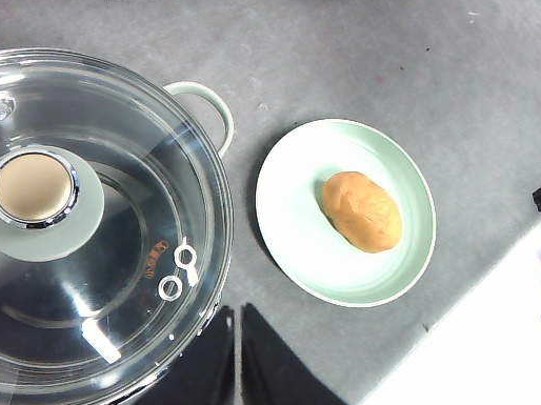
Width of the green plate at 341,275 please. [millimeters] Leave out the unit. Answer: 203
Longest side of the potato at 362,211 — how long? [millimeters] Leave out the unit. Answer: 93
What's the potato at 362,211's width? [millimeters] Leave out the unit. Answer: 63
